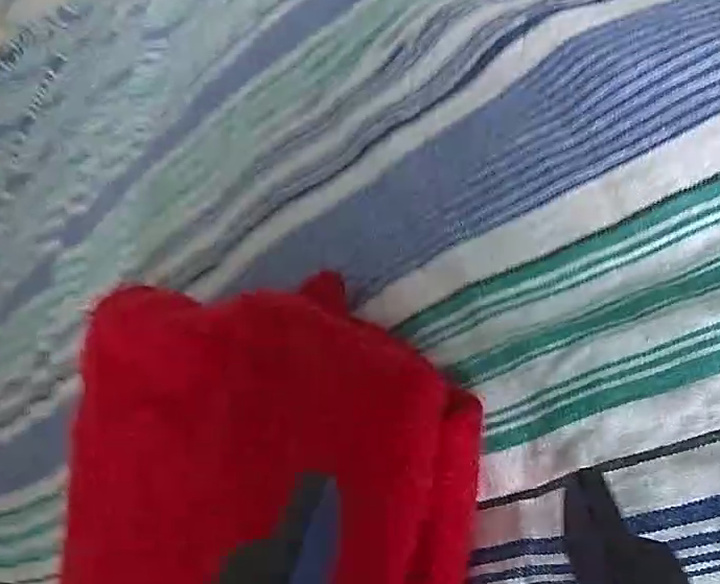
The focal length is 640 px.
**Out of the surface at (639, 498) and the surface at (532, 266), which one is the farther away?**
The surface at (532, 266).

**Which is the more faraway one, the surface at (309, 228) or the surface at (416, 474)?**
The surface at (309, 228).

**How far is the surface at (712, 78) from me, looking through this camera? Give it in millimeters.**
144mm.

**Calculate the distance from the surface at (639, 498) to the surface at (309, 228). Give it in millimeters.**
161mm.

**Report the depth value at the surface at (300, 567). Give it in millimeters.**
89mm.

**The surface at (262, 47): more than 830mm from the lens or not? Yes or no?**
No.

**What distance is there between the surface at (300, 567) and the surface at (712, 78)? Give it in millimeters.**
150mm.

